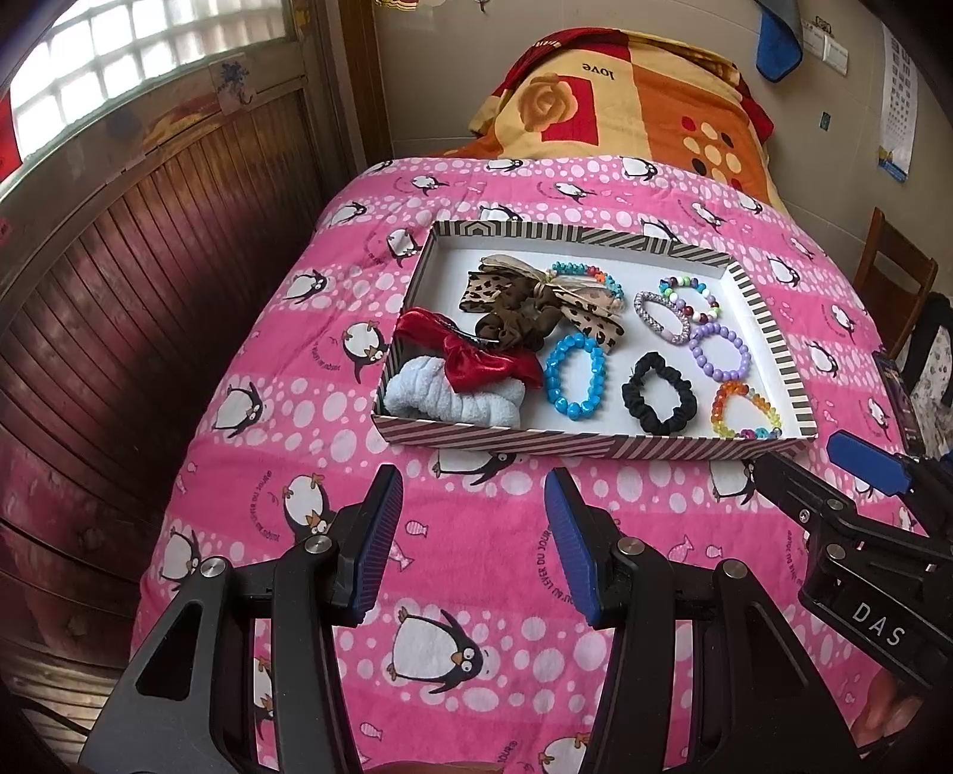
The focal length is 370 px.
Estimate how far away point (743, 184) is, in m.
0.409
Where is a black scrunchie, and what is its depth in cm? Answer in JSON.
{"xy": [640, 409], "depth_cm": 22.8}
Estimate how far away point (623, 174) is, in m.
0.405
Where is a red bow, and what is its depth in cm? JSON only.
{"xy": [471, 367], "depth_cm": 22.3}
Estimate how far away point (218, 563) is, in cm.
6.3
